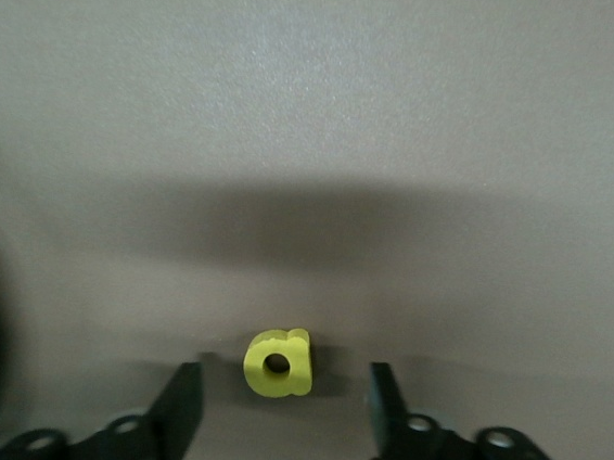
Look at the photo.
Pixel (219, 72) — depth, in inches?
5.6
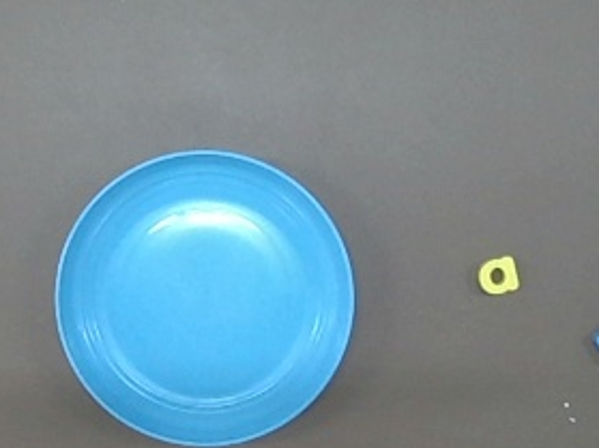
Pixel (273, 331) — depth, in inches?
22.3
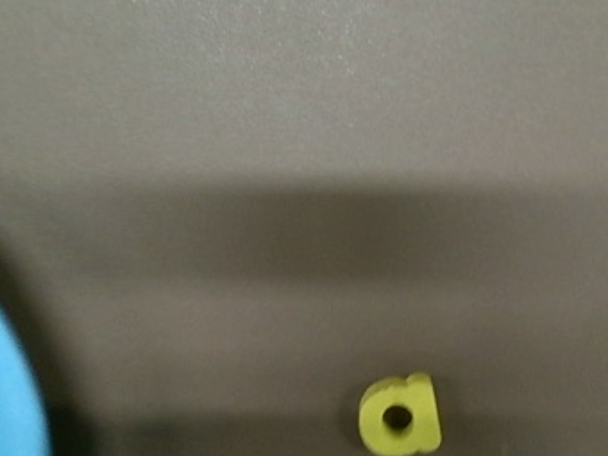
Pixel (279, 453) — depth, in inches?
8.8
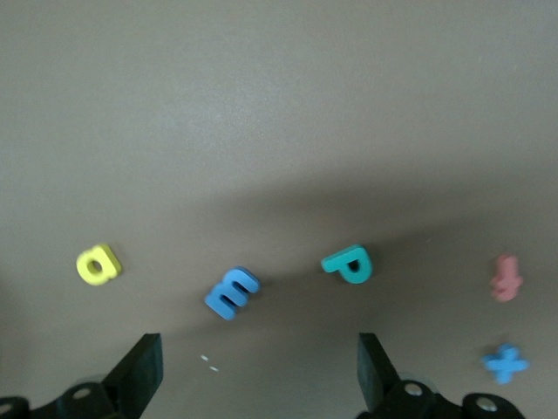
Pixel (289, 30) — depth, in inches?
8.5
